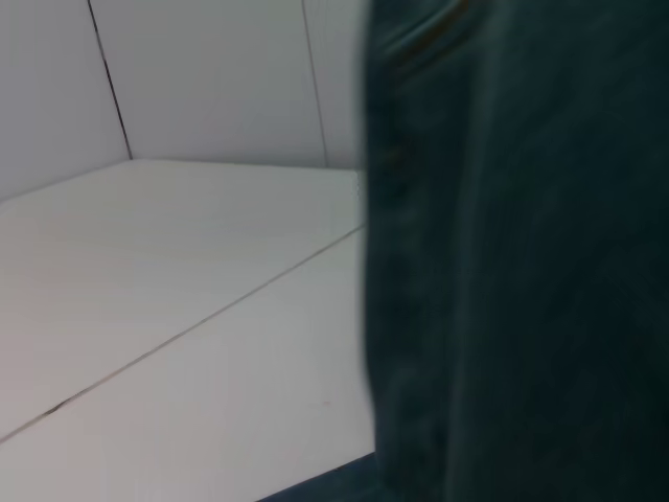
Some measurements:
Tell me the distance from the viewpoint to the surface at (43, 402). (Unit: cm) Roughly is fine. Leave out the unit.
39

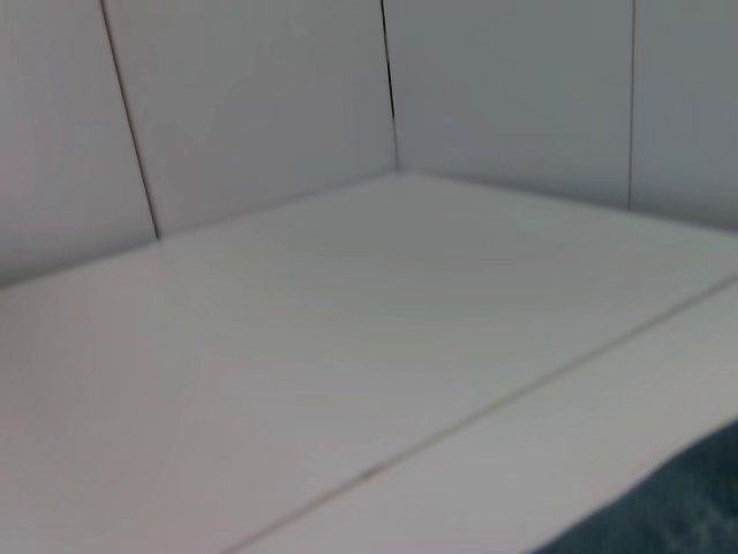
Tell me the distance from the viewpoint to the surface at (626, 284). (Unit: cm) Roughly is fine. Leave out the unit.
60

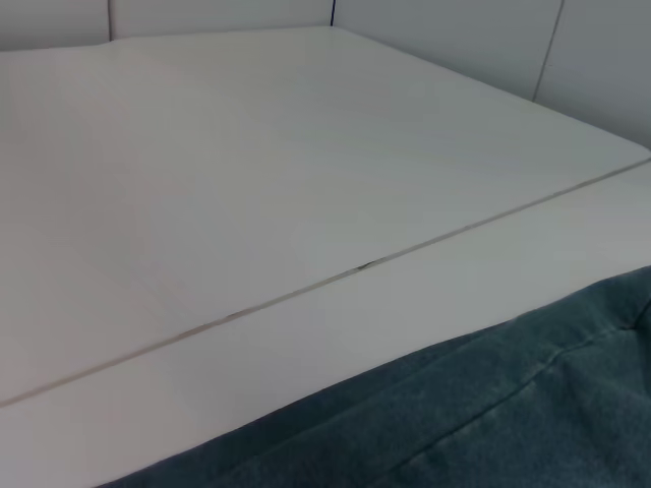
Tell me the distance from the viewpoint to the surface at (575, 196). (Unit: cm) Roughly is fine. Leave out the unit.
58

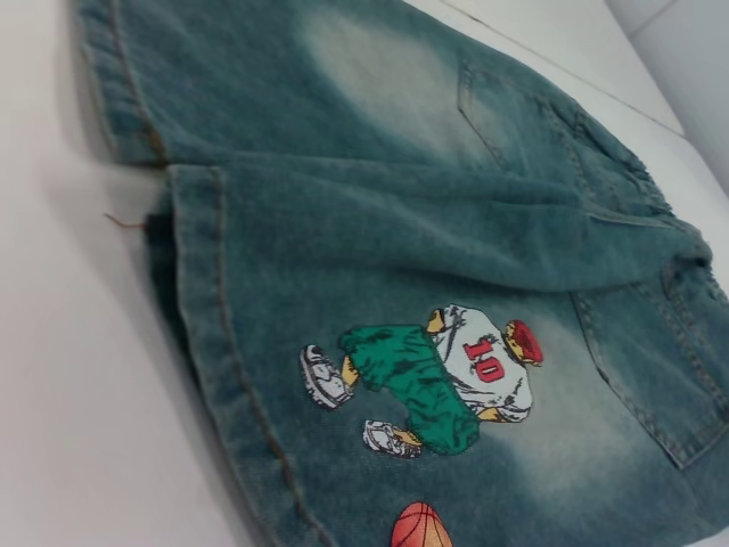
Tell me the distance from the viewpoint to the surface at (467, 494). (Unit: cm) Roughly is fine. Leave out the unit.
26

